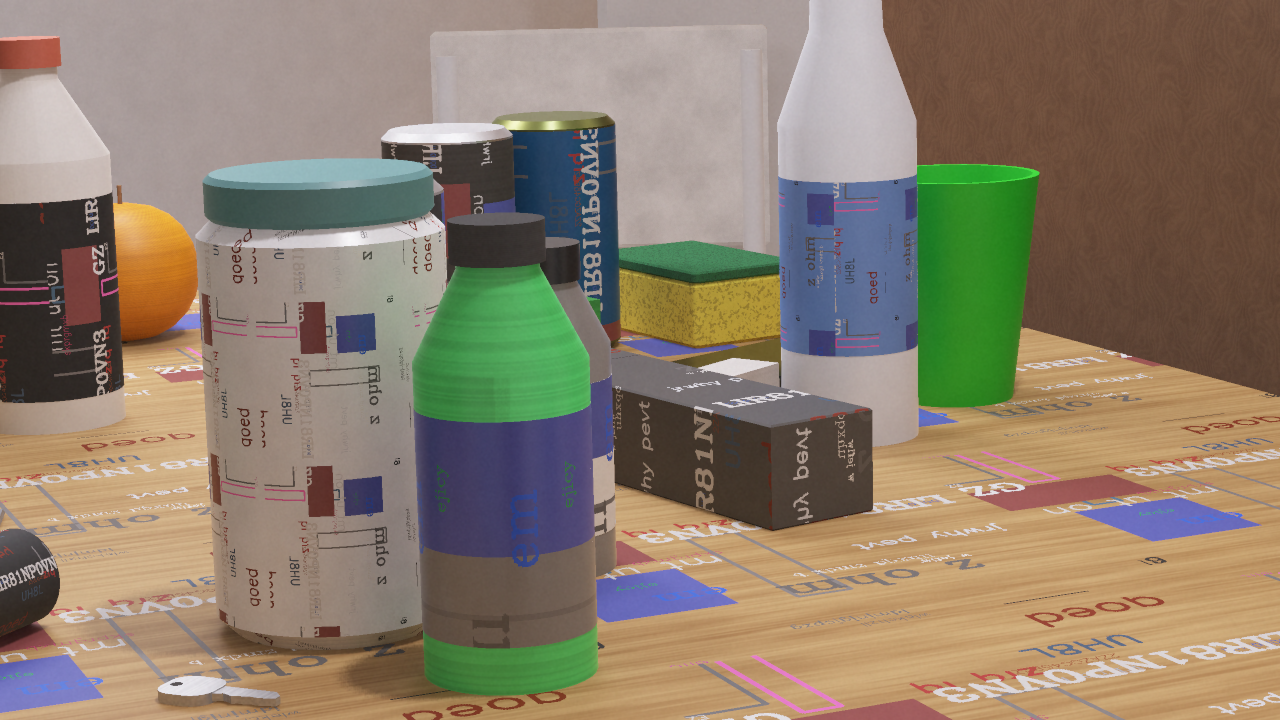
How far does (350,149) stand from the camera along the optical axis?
448.2 cm

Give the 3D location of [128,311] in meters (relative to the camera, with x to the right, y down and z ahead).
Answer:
(-0.274, -0.026, 1.419)

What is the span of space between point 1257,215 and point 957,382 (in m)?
0.251

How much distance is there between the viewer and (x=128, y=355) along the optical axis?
1.408 metres

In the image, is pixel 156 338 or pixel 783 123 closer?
pixel 783 123

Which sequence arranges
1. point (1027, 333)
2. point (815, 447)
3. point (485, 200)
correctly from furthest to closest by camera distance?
point (1027, 333) → point (485, 200) → point (815, 447)

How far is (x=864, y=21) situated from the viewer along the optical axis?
112.3 centimetres

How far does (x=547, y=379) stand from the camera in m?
0.796

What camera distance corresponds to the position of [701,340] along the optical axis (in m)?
1.384

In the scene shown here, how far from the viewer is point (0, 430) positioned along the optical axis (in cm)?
121.5

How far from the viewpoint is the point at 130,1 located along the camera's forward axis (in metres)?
4.159

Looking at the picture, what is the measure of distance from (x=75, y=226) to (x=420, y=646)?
16.35 inches

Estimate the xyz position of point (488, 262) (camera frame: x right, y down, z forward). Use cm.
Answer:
(-4.6, -2.9, 79.7)

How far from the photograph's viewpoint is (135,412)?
49.45 inches

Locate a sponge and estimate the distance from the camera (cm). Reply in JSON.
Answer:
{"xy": [699, 293], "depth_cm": 137.9}

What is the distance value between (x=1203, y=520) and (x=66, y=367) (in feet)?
1.711

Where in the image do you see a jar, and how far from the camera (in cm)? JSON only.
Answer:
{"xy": [316, 394], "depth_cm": 84.0}

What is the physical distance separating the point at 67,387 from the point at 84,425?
2.0cm

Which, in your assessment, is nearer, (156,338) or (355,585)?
(355,585)
